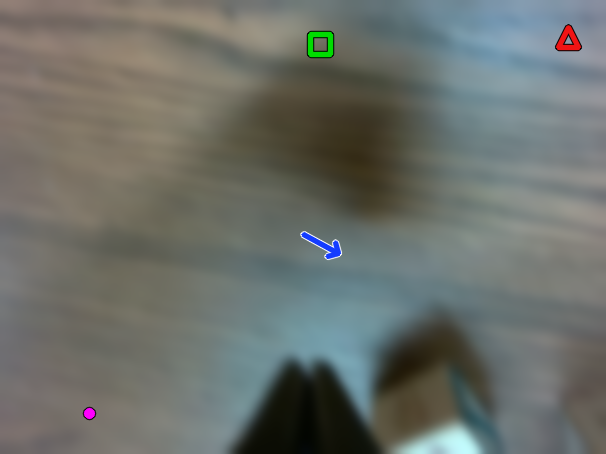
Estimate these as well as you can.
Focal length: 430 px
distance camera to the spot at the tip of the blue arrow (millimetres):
137
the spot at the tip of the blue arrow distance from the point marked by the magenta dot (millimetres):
124
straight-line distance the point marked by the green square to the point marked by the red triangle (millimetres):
65
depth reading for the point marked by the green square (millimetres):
122
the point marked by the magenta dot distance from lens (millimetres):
173
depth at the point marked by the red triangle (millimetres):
110
